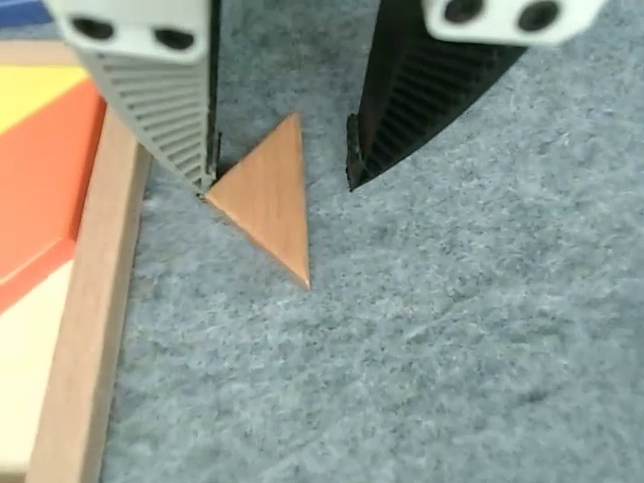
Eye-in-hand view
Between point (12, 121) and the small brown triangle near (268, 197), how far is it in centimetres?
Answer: Approximately 6.7 centimetres.
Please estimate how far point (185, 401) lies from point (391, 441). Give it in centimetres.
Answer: My estimate is 4.6 centimetres.
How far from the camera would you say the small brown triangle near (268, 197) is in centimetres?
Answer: It's 11.4 centimetres away.
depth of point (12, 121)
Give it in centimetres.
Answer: It's roughly 11.5 centimetres from the lens.
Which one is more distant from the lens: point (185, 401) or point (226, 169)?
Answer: point (226, 169)
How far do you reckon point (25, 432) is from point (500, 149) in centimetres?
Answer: 13.3 centimetres or so.
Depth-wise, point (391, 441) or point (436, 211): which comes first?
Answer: The closer one is point (391, 441).
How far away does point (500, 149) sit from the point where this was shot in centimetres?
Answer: The camera is 12.7 centimetres from point (500, 149).
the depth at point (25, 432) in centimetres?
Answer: 9.4 centimetres or so.
